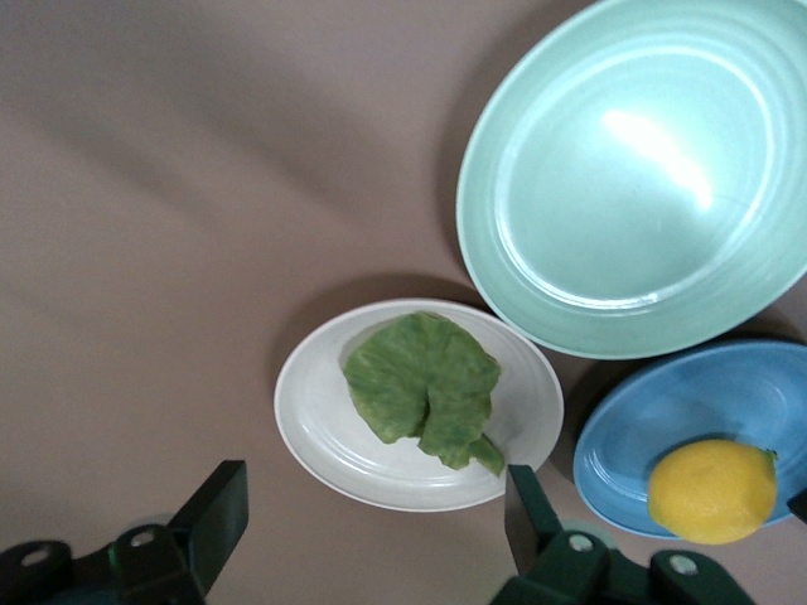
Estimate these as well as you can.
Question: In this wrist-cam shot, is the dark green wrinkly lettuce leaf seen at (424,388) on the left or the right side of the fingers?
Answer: right

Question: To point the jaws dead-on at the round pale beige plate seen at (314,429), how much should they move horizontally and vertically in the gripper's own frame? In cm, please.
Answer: left by 5.8 centimetres, down by 4.3 centimetres

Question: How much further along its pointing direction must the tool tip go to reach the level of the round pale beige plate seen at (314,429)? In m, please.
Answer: approximately 0.189 metres

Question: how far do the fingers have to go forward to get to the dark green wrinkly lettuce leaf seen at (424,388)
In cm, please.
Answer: approximately 16.0 centimetres

